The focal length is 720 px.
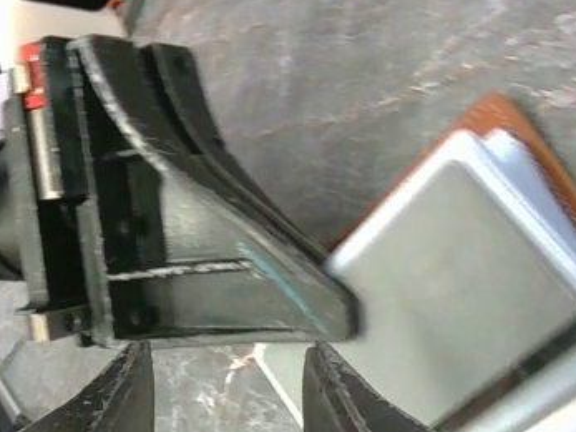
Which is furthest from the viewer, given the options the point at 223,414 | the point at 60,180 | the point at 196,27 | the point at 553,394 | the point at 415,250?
the point at 196,27

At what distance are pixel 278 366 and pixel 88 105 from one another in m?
0.105

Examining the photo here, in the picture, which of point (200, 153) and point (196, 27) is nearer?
point (200, 153)

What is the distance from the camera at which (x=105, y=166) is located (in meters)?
0.229

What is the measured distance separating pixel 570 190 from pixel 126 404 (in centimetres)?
13.4

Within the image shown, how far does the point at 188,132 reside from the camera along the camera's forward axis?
24.0 centimetres

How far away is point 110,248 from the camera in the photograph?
0.227m

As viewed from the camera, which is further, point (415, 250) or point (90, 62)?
point (90, 62)

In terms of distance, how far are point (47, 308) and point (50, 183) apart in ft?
0.130

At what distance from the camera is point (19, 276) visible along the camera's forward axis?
0.869 feet

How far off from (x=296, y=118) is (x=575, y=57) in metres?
0.120

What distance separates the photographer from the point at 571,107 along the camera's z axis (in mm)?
200

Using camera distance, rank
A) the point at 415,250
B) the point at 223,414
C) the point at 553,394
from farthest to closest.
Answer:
the point at 223,414 > the point at 415,250 > the point at 553,394

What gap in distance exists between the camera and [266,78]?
12.70 inches

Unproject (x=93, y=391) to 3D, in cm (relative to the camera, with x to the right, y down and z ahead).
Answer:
(-3.1, 2.8, 10.9)

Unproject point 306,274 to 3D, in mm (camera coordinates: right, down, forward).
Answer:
(5, 17, 205)

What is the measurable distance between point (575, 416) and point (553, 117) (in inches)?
3.23

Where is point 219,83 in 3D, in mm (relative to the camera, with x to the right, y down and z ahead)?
(-34, -64, 356)

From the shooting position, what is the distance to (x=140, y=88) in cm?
23.1

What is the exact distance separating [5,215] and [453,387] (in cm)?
16.3

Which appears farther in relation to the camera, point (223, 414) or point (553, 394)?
point (223, 414)

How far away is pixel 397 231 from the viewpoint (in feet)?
0.642

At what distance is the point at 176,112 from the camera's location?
24.1cm
